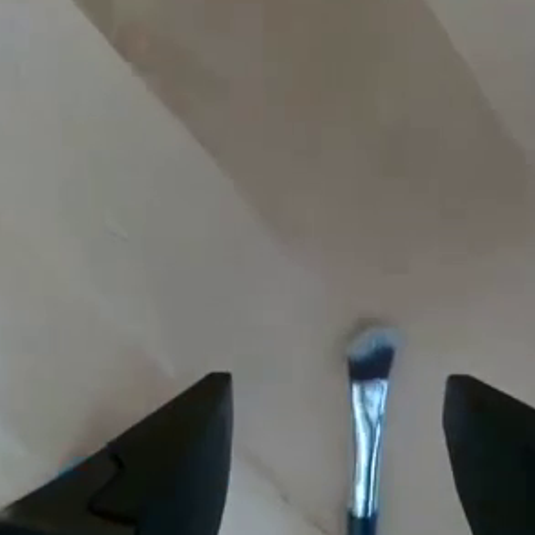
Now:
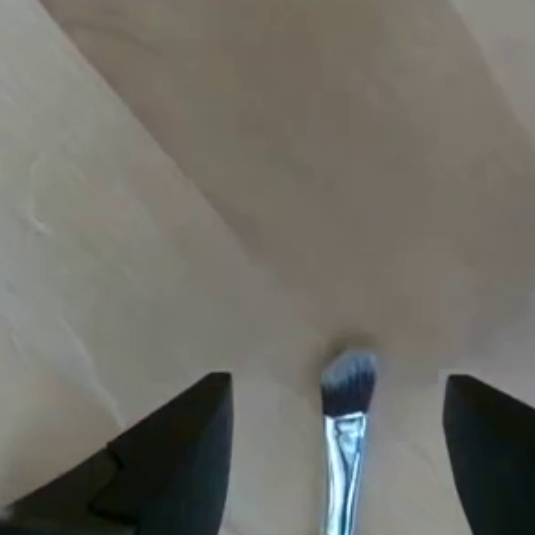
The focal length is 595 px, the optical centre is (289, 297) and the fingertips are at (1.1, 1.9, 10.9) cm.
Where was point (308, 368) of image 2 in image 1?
[335, 340]
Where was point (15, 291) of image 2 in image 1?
[93, 278]
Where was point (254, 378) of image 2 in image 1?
[290, 350]
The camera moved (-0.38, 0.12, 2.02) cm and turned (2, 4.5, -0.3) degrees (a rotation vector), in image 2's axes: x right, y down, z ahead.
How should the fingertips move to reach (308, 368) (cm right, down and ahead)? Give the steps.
Match in image 1: (335, 340)
Lens distortion: small
With the camera's turn undone = (335, 340) rotated by (-2, -4.5, 0.3) degrees = (288, 361)
Disparity in x = 288 - 308 = -20 px
Pixels from centre = 288 - 289 = -1 px
Depth = (focal length * move right - pixels from centre * move ahead) / disparity = (595 * (-0.38) - (-1) * 2.02) / (-20) = (-226.1 - (-2.02)) / (-20) = -224.08 / (-20) = 11.2 cm
Right of the camera = (x - centre x) * depth / focal length = (308 - 289) * 11.2 / 595 = 0.4 cm
Down from the camera = (y - centre y) * depth / focal length = (368 - 297) * 11.2 / 595 = 1.3 cm
From the fingertips = (right, down, depth) - fingertips = (0.4, 1.3, 11.2) - (1.1, 1.9, 10.9) = (-0.7, -0.6, 0.3) cm
Between the fingers? yes
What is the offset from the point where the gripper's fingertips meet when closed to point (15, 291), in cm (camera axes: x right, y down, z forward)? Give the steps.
Match in image 1: (93, 278)
Lens distortion: small
With the camera's turn undone = (93, 278) rotated by (-2, -4.5, 0.3) degrees = (40, 297)
Disparity in x = 40 - 15 = 25 px
Pixels from centre = 40 - 289 = -249 px
Depth = (focal length * move right - pixels from centre * move ahead) / disparity = (595 * (-0.38) - (-249) * 2.02) / 25 = (-226.1 - (-502.98)) / 25 = 276.88 / 25 = 11.1 cm
Right of the camera = (x - centre x) * depth / focal length = (15 - 289) * 11.1 / 595 = -5.1 cm
Down from the camera = (y - centre y) * depth / focal length = (291 - 297) * 11.1 / 595 = -0.1 cm
From the fingertips = (right, down, depth) - fingertips = (-5.1, -0.1, 11.1) - (1.1, 1.9, 10.9) = (-6.2, -2.0, 0.2) cm
Between the fingers? no
